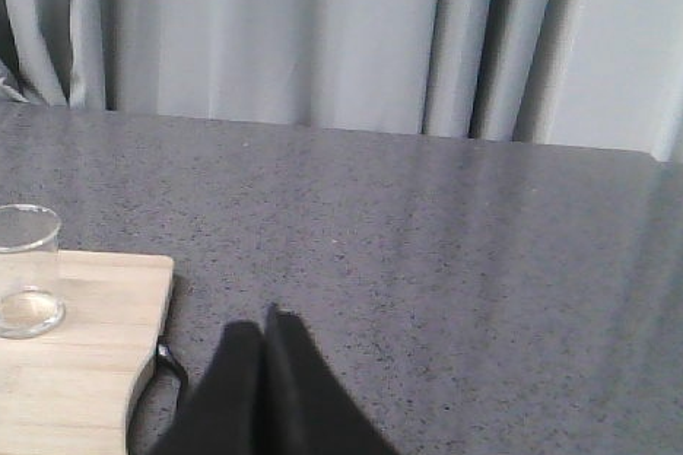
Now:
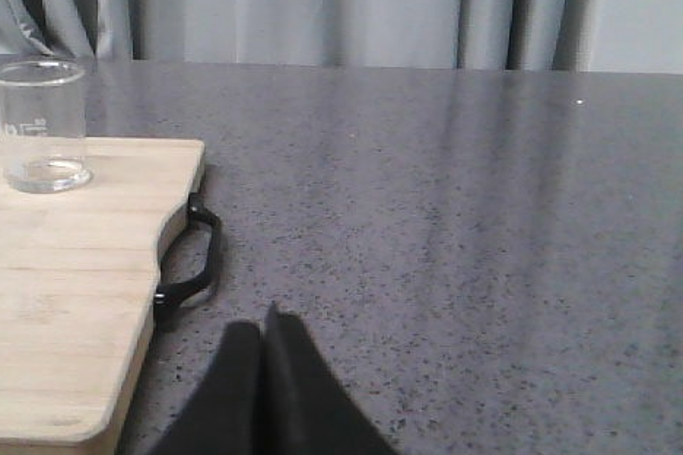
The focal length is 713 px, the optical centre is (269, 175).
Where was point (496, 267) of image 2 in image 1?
[439, 432]
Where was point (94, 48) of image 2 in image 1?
[67, 97]
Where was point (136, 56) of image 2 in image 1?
[109, 106]
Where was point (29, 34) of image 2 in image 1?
[3, 81]
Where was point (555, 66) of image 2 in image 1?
[516, 133]
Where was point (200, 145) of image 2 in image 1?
[170, 263]
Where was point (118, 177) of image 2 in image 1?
[91, 314]
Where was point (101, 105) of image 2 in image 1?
[74, 184]
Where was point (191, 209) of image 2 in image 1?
[159, 353]
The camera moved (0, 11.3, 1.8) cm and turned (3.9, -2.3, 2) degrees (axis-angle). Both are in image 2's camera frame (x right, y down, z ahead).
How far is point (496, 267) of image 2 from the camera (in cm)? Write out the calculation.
Match in image 1: (439, 432)
Lens distortion: small
With the camera's turn undone = (439, 432) rotated by (-3.9, 2.3, -2) degrees = (485, 485)
Parallax in y = 485 - 267 = 218 px
Pixels from centre = 485 - 175 = 310 px
Depth = (focal length * move down - pixels from centre * move ahead) / parallax = (713 * 11.3 - 310 * 1.8) / 218 = (8056.9 - 558) / 218 = 7498.9 / 218 = 34.4 cm
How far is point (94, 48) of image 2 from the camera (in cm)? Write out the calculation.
Match in image 1: (67, 97)
Lens distortion: small
With the camera's turn undone = (67, 97) rotated by (-3.9, 2.3, -2) degrees = (97, 153)
Parallax in y = 153 - 48 = 105 px
Pixels from centre = 153 - 175 = -22 px
Depth = (focal length * move down - pixels from centre * move ahead) / parallax = (713 * 11.3 - (-22) * 1.8) / 105 = (8056.9 - (-39.6)) / 105 = 8096.5 / 105 = 77.1 cm
